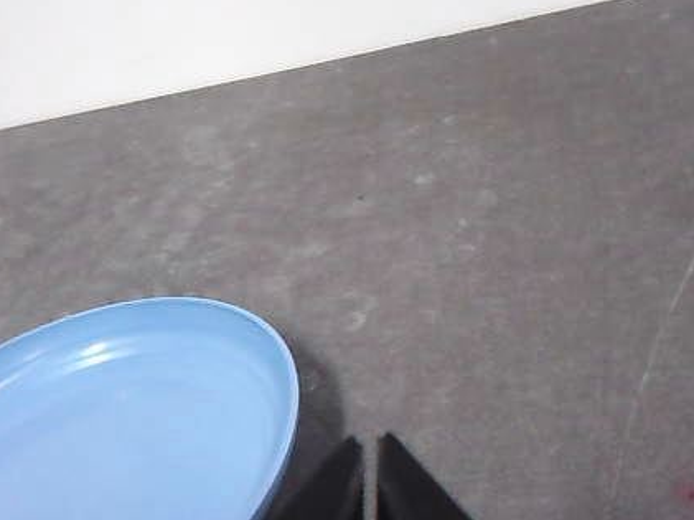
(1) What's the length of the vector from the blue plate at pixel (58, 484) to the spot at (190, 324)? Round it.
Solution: 9 cm.
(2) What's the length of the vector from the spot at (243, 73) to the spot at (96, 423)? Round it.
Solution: 46 cm.
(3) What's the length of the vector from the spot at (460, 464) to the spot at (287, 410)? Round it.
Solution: 7 cm.
